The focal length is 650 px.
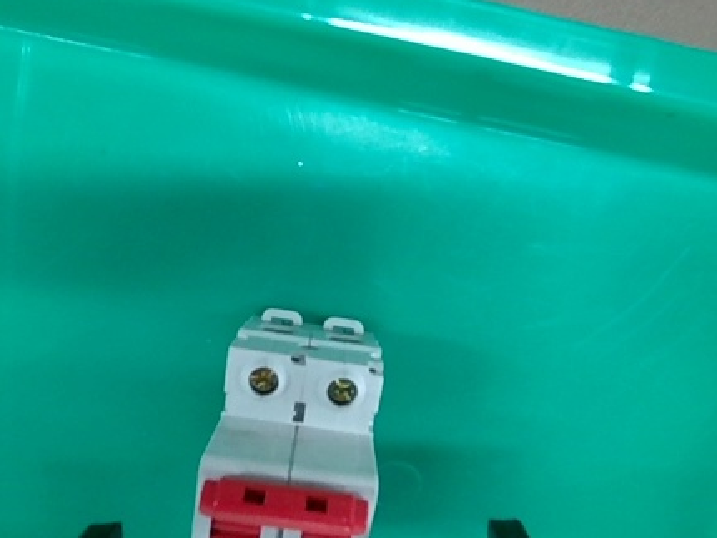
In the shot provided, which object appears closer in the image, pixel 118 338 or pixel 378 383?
pixel 378 383

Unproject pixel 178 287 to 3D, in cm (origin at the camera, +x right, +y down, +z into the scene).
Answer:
(-5.1, 0.5, 18.2)

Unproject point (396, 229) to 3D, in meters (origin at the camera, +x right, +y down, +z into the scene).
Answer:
(0.011, -0.011, 0.181)

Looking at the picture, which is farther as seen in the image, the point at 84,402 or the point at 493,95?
the point at 84,402

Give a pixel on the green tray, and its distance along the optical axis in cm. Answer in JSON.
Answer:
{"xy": [561, 232], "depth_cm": 18.3}

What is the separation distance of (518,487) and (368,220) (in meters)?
0.093

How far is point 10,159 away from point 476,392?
14.7 centimetres

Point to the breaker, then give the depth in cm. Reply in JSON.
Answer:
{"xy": [281, 505], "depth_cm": 11.9}

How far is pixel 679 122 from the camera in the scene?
0.530 feet

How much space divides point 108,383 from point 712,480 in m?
0.185

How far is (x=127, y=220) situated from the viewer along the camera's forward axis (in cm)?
17.9

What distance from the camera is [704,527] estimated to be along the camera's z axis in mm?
198

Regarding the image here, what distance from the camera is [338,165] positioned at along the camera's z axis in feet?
0.585

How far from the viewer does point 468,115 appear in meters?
0.176

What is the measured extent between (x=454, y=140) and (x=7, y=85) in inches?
4.78

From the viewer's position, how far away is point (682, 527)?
198 mm

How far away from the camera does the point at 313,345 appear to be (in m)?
0.154

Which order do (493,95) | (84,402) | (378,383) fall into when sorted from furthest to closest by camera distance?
(84,402) → (493,95) → (378,383)

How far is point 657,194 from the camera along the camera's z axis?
18.2cm
